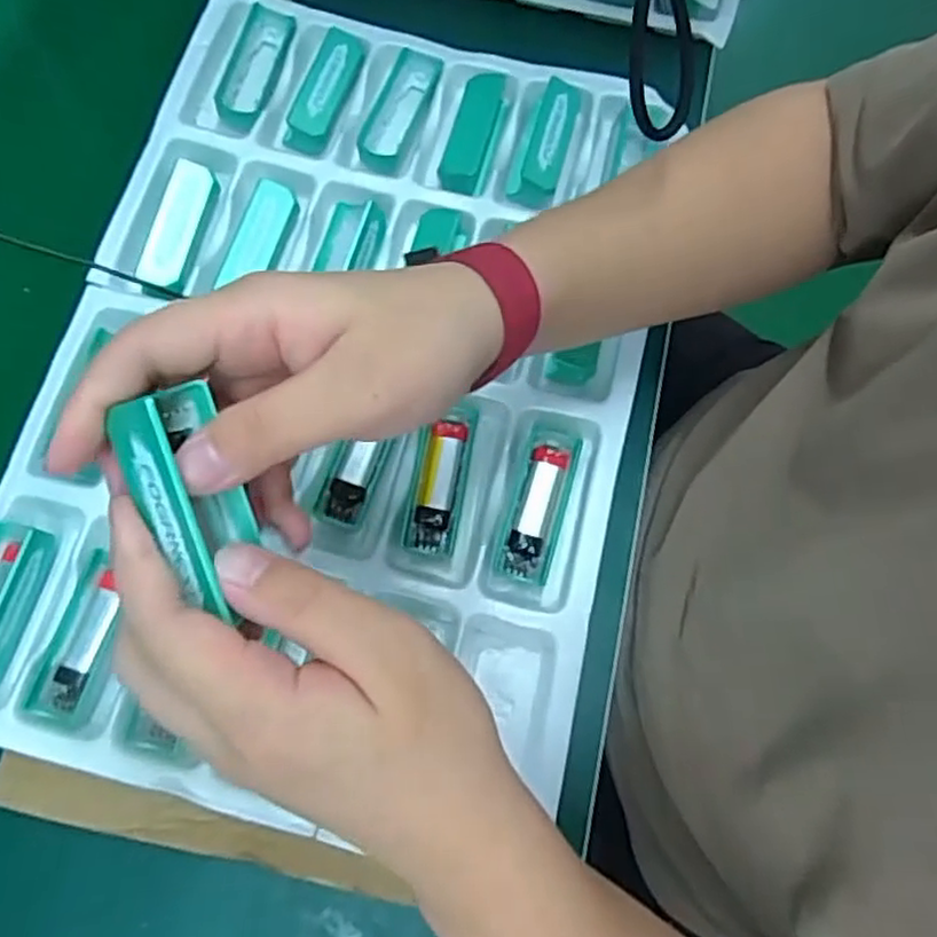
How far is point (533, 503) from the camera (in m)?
0.397
